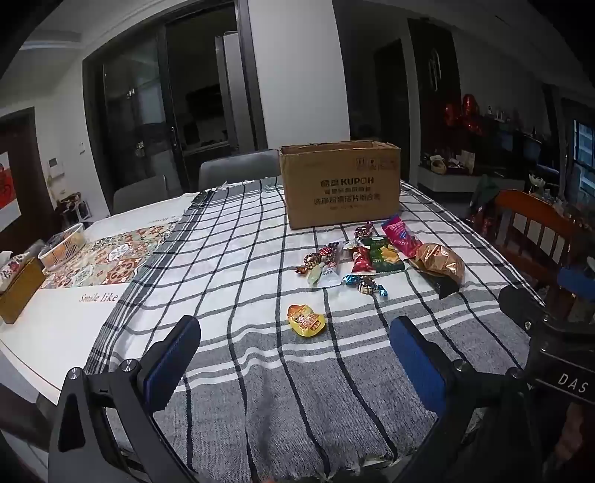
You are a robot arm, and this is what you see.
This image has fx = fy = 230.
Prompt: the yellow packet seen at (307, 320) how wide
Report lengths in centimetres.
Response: 3.3

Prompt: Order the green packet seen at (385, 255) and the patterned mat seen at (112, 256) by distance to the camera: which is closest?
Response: green packet

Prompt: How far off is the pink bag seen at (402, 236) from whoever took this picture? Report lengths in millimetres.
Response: 347

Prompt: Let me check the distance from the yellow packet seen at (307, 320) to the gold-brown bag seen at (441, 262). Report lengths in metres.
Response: 0.192

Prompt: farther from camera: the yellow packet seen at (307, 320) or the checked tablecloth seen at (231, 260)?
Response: checked tablecloth

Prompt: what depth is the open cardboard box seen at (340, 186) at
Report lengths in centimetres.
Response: 40.9

